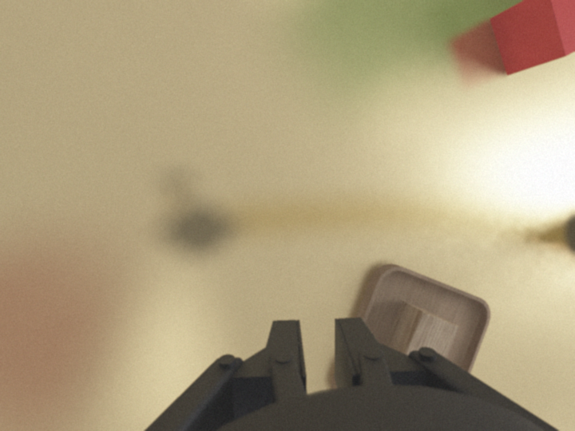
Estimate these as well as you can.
What's the distance from my viewpoint to the block at (420, 330)?
Answer:
30.6 centimetres
Give an estimate of the distance between the block at (420, 330) and the cube at (534, 33).
Answer:
27.4 centimetres
Is the surface at (312, 264) out past 50 centimetres from the camera? (Y/N)
Answer:
N
